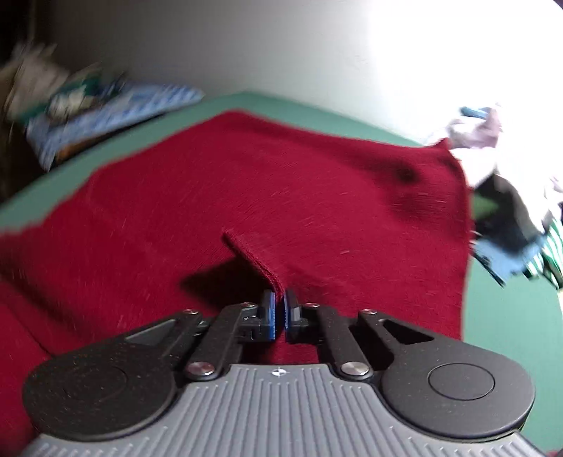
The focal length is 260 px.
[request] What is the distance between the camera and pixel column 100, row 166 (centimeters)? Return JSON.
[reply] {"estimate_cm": 31.9}
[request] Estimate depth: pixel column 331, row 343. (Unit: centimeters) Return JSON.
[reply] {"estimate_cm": 6.7}
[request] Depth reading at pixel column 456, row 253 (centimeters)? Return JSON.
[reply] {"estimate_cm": 23.5}
